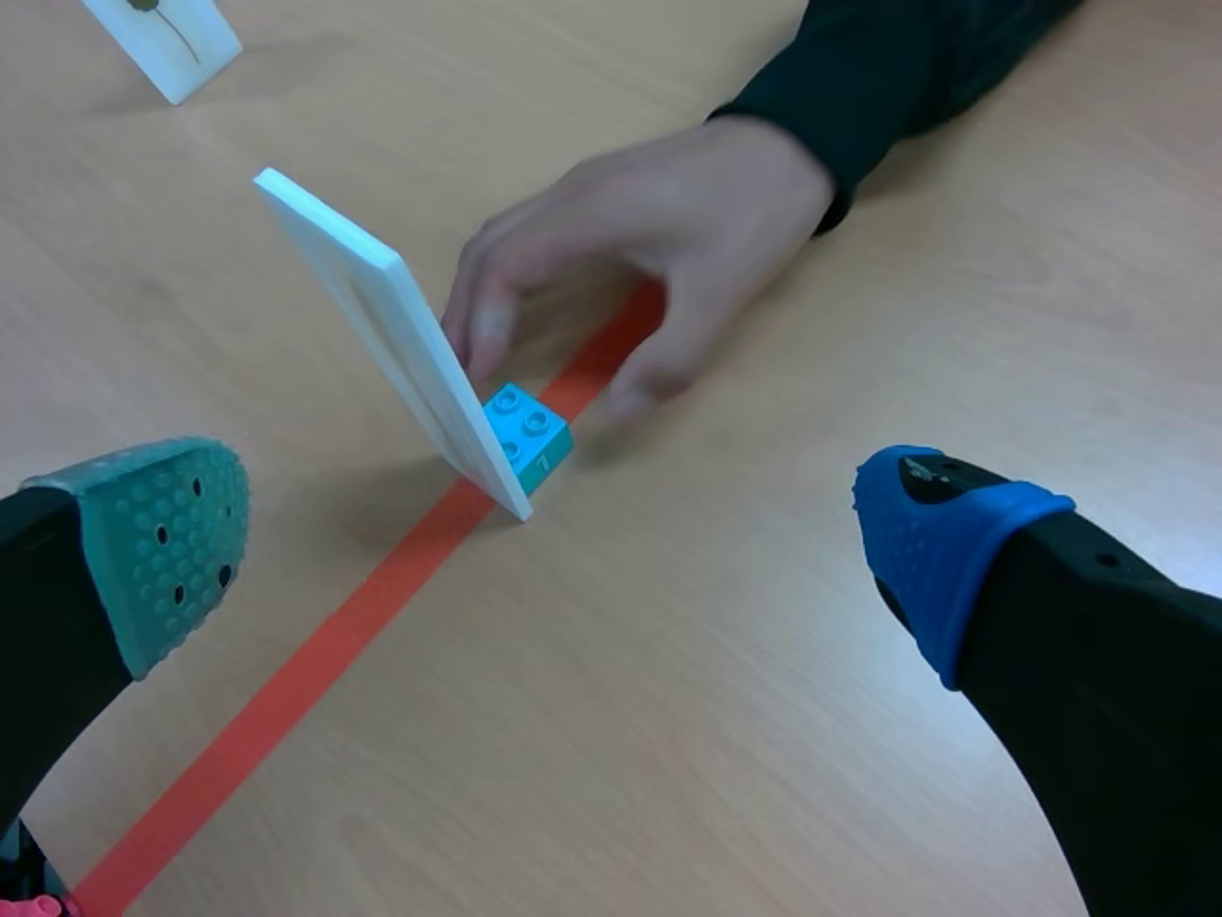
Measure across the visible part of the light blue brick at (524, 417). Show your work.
Real size ≈ 4.0 cm
Opposite edges: (508, 384), (551, 471)
Apparent size = √((551 - 508)² + (471 - 384)²) = 97 px
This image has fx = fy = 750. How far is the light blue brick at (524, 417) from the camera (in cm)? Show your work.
Distance from the camera = focal length × real size / apparent size = 750 × 4.0 / 97 = 30.9 cm
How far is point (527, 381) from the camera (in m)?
0.326
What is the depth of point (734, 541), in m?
0.282
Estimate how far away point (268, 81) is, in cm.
44.6
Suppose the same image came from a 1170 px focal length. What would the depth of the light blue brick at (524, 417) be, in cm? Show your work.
Distance from the camera = focal length × real size / apparent size = 1170 × 4.0 / 97 = 48.2 cm
